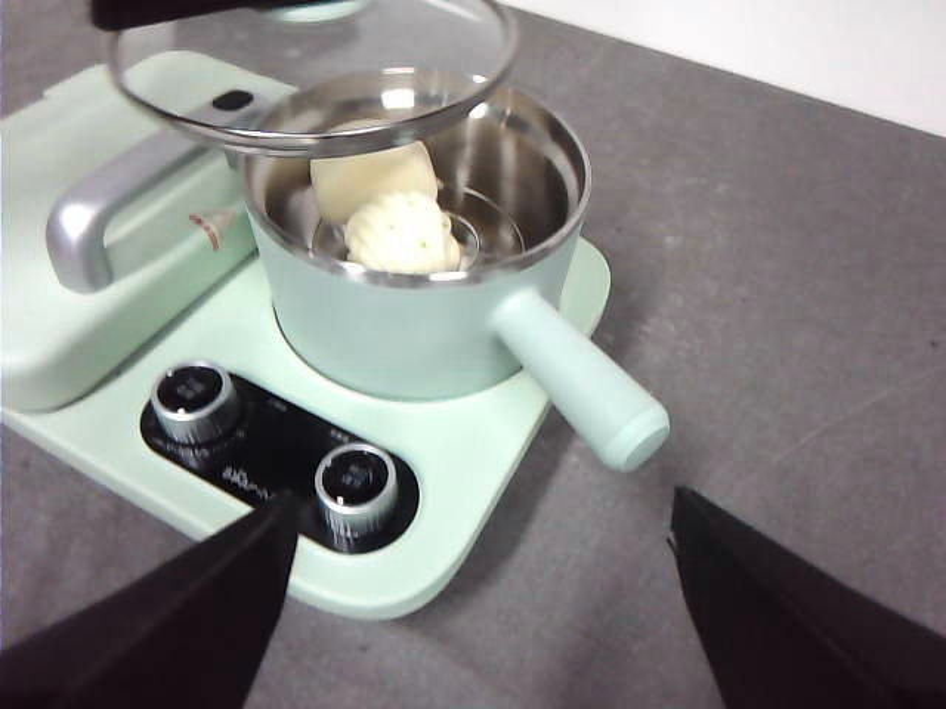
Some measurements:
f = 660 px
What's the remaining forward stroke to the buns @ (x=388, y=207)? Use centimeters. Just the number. 20.9
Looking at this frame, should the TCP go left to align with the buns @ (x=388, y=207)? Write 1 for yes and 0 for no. 1
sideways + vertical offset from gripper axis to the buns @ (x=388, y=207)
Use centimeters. left 4.5, then up 2.3
